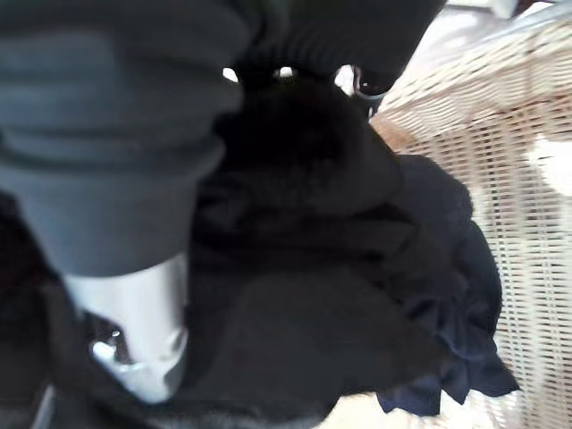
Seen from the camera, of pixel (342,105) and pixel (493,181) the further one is pixel (493,181).
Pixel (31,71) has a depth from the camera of 3.9 centimeters.
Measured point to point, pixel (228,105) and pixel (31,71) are 3.0 centimeters apart.
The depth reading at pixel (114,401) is 8.9 centimeters.
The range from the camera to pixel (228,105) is 5.6 centimeters.
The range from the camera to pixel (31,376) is 8.5 centimeters.
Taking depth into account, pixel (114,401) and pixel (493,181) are 34.0 centimeters apart.
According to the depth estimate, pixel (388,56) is 7.6 centimeters from the camera.
